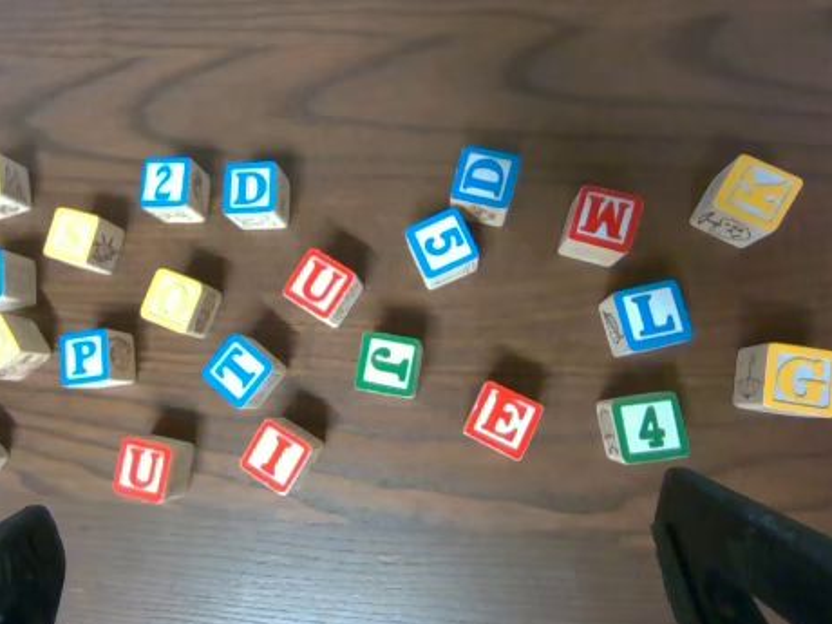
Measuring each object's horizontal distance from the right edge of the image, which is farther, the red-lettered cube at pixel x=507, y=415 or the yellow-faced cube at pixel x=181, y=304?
The yellow-faced cube
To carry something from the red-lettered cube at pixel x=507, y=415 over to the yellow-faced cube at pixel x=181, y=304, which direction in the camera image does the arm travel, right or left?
Left
